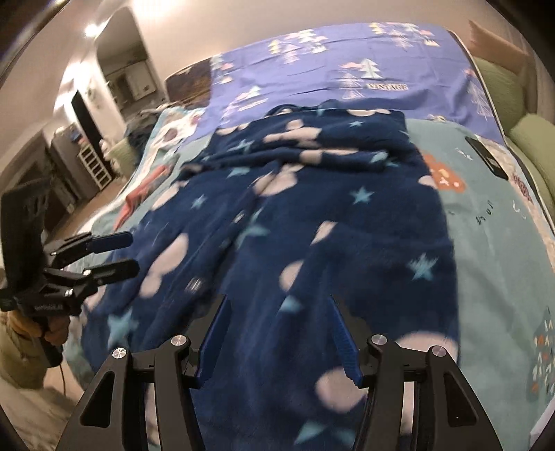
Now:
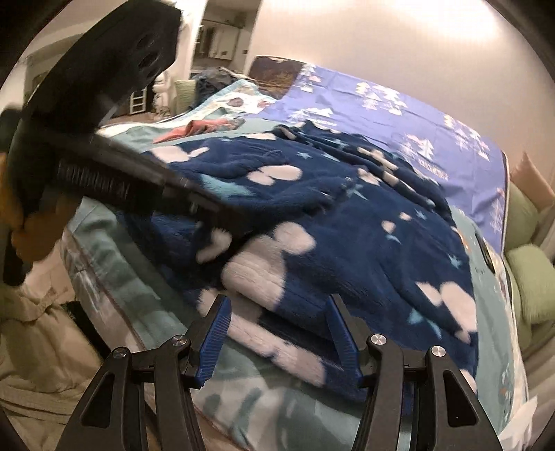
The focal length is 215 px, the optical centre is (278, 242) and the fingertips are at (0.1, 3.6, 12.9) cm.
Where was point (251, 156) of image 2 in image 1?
[142, 255]
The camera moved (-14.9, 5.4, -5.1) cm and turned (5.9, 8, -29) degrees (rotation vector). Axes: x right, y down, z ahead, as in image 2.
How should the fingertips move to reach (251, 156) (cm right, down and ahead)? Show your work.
Match in image 1: (142, 255)
Lens distortion: too large to triangulate
Depth ≈ 23.9 cm
Right of the camera ≈ -3.3 cm
Down from the camera ≈ -10.2 cm
Offset = (right, down, depth) - fingertips = (-3.3, -10.2, 23.9) - (0.1, 3.6, 12.9) = (-3.4, -13.8, 11.0) cm
Between the fingers? no
